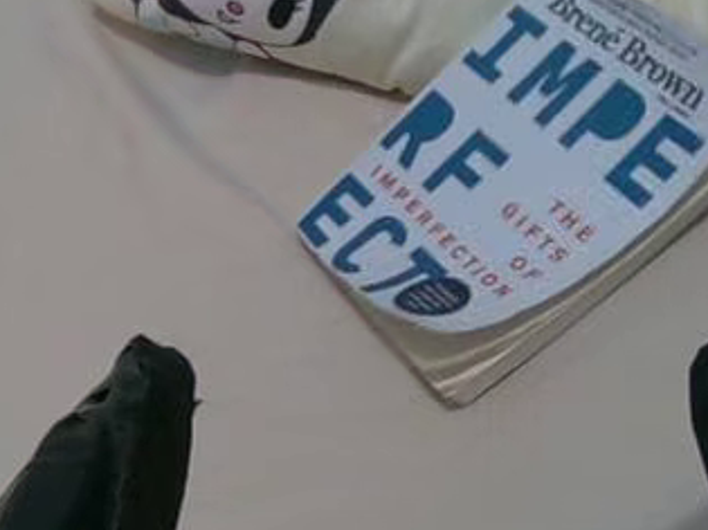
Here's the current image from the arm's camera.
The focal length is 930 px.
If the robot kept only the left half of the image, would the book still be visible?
No.
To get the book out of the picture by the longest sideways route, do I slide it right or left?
Left.
